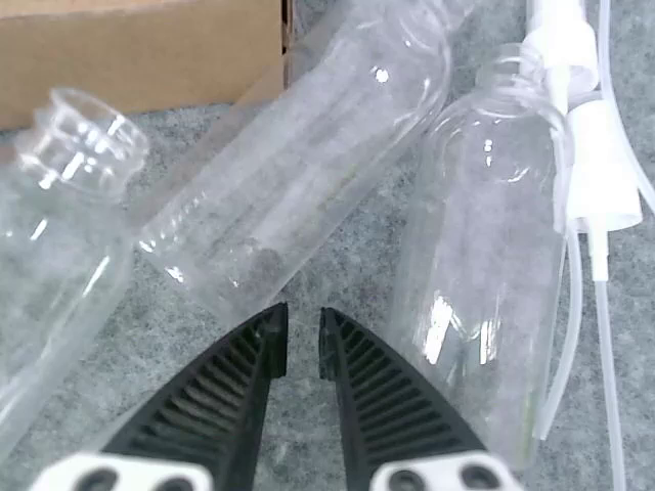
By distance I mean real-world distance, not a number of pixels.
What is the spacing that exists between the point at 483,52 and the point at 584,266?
81 millimetres

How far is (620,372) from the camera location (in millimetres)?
144

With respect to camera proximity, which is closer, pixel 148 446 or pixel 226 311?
pixel 148 446

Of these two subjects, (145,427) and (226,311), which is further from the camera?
(226,311)

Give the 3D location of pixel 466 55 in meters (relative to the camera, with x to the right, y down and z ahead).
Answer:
(0.049, -0.064, 0.161)

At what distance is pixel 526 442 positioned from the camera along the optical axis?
13.8 centimetres

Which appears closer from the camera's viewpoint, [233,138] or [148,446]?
[148,446]

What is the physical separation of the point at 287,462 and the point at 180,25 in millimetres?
121

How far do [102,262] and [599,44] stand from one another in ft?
0.598

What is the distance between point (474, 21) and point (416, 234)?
81mm

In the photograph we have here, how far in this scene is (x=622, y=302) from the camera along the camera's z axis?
0.147 metres

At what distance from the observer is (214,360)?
0.102 meters

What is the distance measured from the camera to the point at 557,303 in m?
0.147

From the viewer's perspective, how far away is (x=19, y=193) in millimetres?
142

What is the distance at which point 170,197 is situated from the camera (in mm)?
146

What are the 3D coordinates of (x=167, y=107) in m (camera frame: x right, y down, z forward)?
(-0.050, -0.043, 0.148)

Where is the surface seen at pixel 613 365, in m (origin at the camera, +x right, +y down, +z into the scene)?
(0.090, 0.038, 0.145)

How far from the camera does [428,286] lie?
0.145m

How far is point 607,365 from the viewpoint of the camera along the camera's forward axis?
14.4cm

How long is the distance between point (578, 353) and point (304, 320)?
85 millimetres

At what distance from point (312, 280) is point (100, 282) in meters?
0.064
